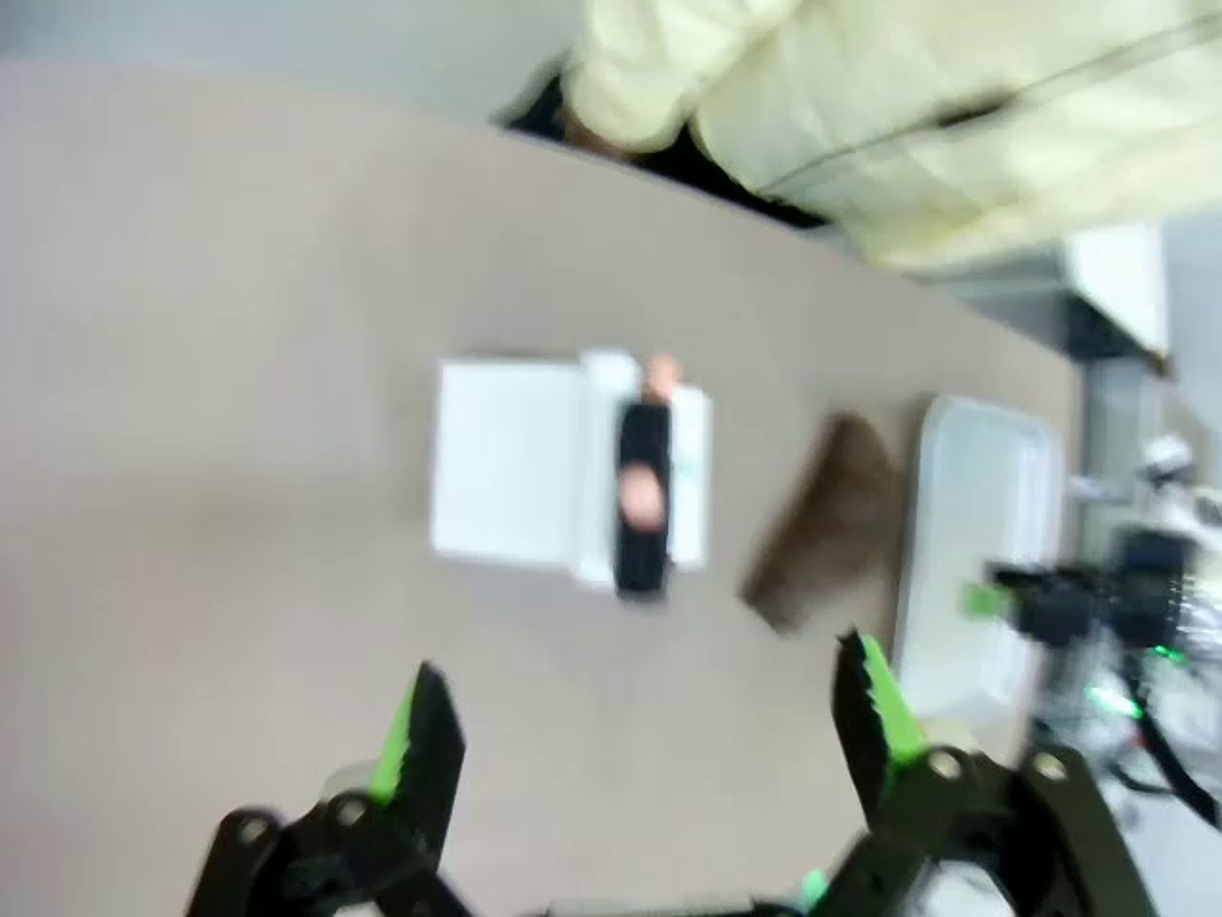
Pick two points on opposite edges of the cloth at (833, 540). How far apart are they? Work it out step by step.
Actual span: about 17.1 cm
Edge pixels: (786, 631), (884, 443)
Apparent span = sqrt((884 - 786)^2 + (631 - 443)^2) = 212 px
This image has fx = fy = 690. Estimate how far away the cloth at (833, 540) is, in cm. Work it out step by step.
Distance = focal length * actual span / apparent span = 690 * 17.1 / 212 = 55.7 cm
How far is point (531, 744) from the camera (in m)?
0.414
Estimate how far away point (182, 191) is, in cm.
27.7
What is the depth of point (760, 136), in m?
0.494
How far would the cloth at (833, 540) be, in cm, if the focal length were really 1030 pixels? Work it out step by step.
Distance = focal length * actual span / apparent span = 1030 * 17.1 / 212 = 83.1 cm
